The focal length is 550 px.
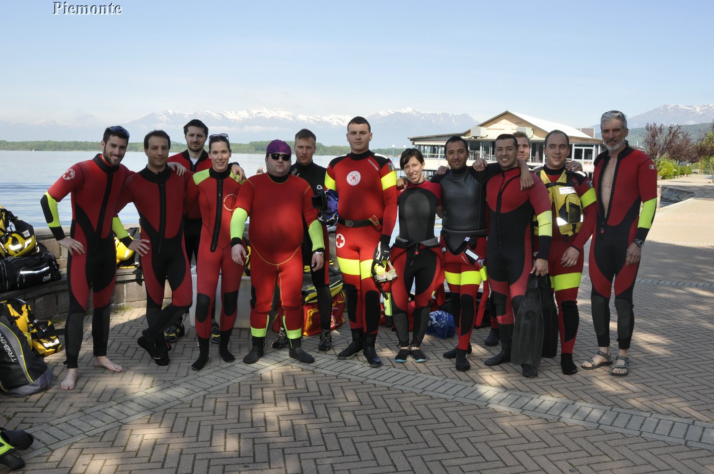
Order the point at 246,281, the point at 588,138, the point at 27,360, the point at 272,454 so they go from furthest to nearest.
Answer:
the point at 588,138 → the point at 246,281 → the point at 27,360 → the point at 272,454

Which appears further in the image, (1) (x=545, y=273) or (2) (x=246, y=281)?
(2) (x=246, y=281)

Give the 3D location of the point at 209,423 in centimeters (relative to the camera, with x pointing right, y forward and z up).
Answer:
(-107, 399, -136)

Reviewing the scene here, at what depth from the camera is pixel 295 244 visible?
5.19 meters

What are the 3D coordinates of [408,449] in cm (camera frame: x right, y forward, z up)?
(34, 366, -141)

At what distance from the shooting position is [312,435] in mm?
3832

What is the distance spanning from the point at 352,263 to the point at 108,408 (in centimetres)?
241

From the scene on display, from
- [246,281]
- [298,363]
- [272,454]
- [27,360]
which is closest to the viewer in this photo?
[272,454]

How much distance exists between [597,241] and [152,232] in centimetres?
413

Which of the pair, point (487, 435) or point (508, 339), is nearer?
point (487, 435)

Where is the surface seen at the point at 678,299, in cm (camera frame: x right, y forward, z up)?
(477, 821, -92)

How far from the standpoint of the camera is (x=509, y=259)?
16.5ft

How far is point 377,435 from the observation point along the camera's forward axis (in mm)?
3848

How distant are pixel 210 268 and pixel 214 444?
1945 mm

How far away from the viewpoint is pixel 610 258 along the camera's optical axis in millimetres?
5044

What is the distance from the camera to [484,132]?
6099 centimetres

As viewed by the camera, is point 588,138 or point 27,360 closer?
point 27,360

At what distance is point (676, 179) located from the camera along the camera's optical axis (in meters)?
59.4

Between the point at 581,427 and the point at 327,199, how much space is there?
288 cm

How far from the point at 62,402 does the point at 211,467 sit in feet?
5.73

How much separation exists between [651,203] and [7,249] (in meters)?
6.53

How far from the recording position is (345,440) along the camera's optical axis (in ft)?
12.3

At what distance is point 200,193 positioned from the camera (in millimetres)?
5356
